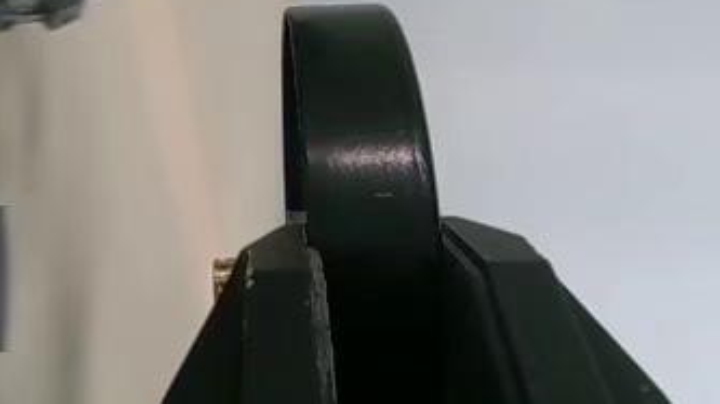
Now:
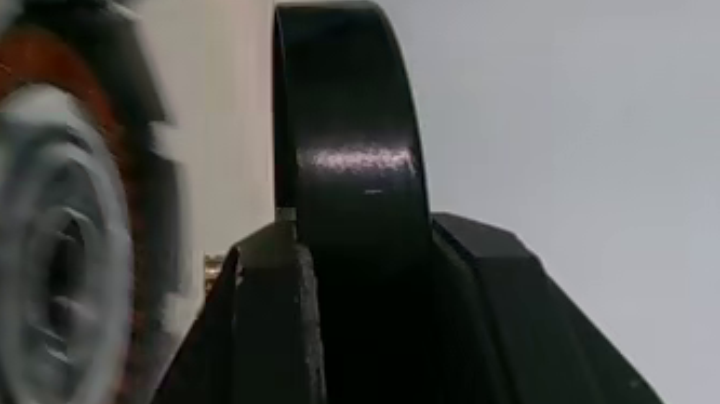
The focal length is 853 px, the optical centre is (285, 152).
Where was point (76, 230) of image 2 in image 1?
out of view
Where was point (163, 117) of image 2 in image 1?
out of view
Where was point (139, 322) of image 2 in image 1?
out of view
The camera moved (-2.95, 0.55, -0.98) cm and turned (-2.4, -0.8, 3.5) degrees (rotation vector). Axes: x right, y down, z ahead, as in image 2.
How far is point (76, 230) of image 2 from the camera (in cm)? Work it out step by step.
Match in image 1: out of view, so can't triangulate
Estimated depth ≈ 13.5 cm
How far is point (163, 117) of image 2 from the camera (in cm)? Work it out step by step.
Match in image 1: out of view, so can't triangulate
Estimated depth ≈ 16.4 cm
